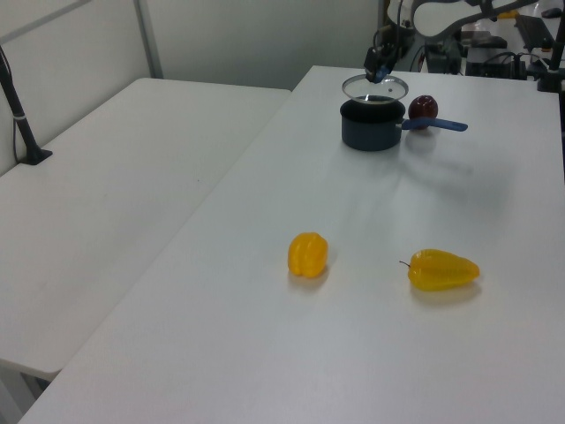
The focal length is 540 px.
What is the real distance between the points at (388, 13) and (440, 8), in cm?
19.7
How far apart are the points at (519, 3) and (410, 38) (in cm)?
31.0
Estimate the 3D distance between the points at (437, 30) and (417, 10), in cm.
5.7
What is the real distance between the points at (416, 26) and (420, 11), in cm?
3.3
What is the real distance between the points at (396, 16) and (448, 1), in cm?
18.4
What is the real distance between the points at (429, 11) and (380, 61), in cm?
26.4
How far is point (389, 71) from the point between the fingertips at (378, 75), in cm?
3.3
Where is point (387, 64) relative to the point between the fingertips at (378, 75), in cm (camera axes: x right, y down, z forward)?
2.3, -2.8, 0.3
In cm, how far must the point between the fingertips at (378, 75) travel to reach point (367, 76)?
4.4
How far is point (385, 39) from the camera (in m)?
1.250
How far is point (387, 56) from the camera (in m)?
1.285
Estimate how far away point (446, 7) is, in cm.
102.3
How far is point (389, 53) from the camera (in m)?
1.280
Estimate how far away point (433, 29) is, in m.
1.055
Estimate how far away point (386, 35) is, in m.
1.244
